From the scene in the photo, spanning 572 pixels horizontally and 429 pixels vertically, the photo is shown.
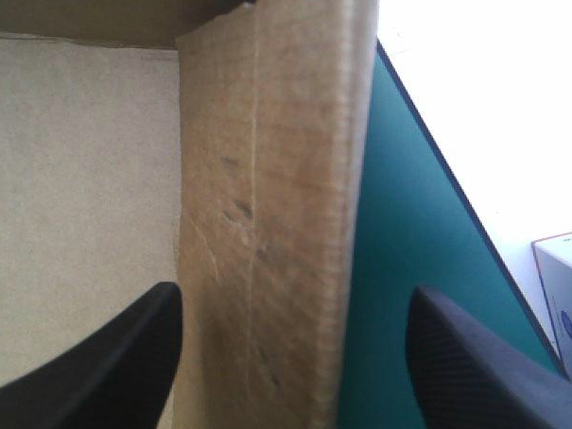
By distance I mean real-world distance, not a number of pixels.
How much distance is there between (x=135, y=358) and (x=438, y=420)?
64mm

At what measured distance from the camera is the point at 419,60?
0.769 ft

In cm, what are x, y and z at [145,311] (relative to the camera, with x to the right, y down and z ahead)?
(-3.0, 2.0, 10.1)

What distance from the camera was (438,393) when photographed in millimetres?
102

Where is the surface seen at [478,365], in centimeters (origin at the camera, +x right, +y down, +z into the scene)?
(3.4, 2.6, 8.4)

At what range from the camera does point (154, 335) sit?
10.1cm

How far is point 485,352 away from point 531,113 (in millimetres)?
185

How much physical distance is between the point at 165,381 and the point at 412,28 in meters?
0.20

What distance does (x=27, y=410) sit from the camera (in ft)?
0.22

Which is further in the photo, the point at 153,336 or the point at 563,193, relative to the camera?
the point at 563,193

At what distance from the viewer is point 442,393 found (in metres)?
0.10

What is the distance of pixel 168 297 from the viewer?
109mm

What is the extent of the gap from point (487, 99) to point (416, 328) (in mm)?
163

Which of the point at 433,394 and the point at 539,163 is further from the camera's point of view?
the point at 539,163

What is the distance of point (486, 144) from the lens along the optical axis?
0.24 m

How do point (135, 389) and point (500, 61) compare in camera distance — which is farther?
point (500, 61)

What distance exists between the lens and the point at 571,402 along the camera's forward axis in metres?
0.07

